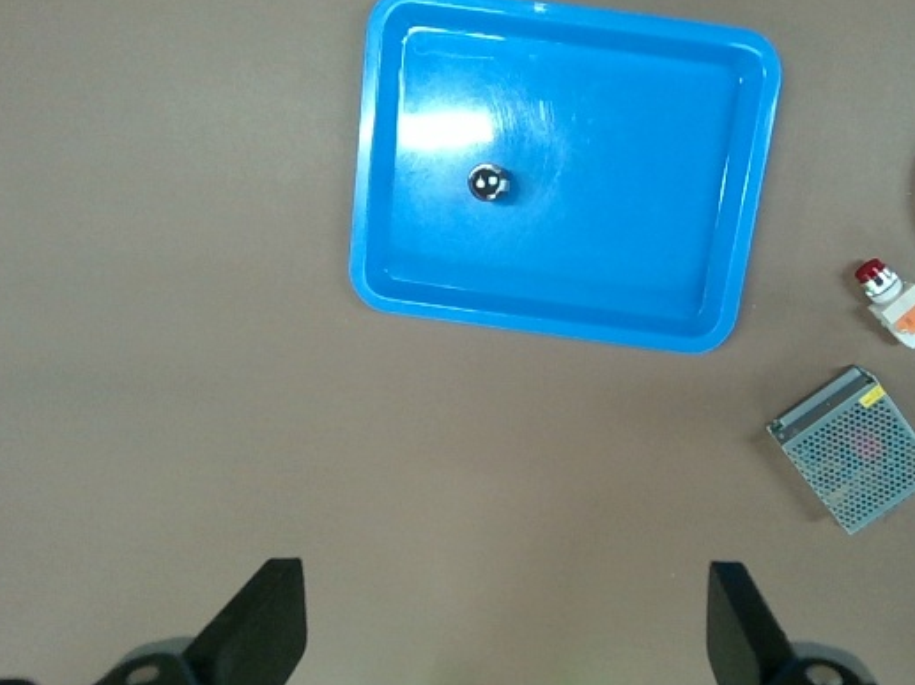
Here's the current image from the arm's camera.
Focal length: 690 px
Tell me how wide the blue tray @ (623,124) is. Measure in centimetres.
Side to side, the width of the blue tray @ (623,124) is about 33.1 centimetres.

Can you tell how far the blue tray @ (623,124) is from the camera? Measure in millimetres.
The blue tray @ (623,124) lies at roughly 580 millimetres from the camera.

